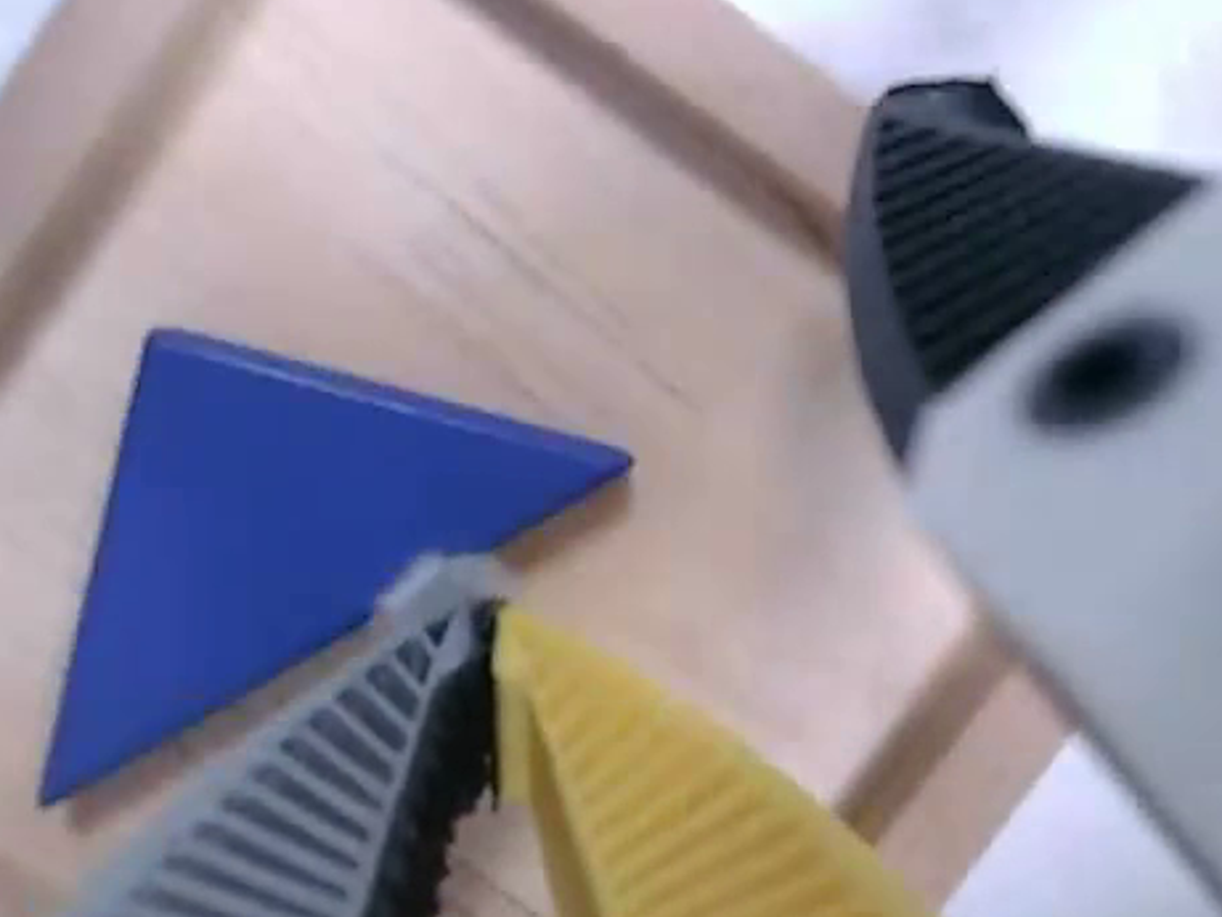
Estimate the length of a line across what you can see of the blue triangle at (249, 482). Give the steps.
Actual size ~ 3.4 cm
Edges: (161, 331), (340, 638)
Size in the image = sqrt((340 - 161)**2 + (638 - 331)**2) = 355 px
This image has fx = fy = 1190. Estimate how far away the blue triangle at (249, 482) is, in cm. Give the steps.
Distance from the camera = focal length * actual size / size in the image = 1190 * 3.4 / 355 = 11.4 cm
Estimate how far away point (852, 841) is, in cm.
9.0
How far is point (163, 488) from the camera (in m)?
0.116
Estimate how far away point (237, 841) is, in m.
0.087
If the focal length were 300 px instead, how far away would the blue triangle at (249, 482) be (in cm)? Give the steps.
Distance from the camera = focal length * actual size / size in the image = 300 * 3.4 / 355 = 2.9 cm
